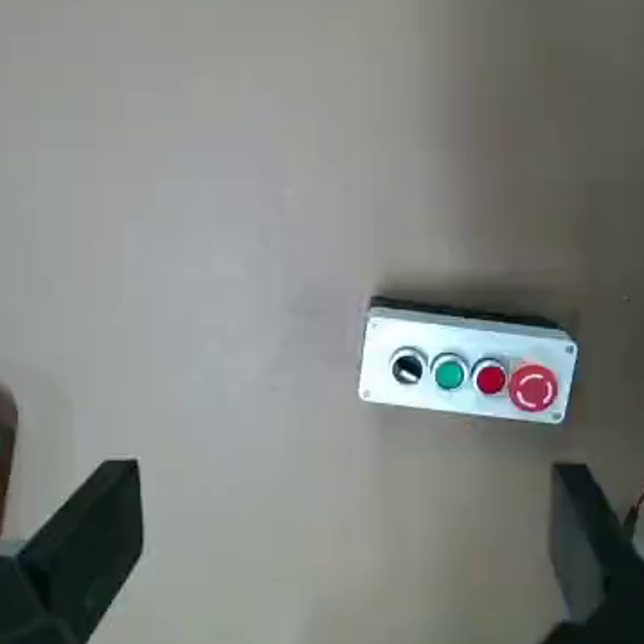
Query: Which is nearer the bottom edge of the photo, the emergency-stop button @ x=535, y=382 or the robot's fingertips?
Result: the robot's fingertips
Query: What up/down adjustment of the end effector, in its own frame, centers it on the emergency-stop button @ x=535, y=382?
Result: down 104 mm
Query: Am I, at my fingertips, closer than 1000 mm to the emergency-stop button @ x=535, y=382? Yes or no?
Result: yes
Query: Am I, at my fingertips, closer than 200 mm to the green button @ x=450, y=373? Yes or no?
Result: no
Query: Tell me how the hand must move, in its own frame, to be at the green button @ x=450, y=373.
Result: right 51 mm, down 99 mm, forward 388 mm
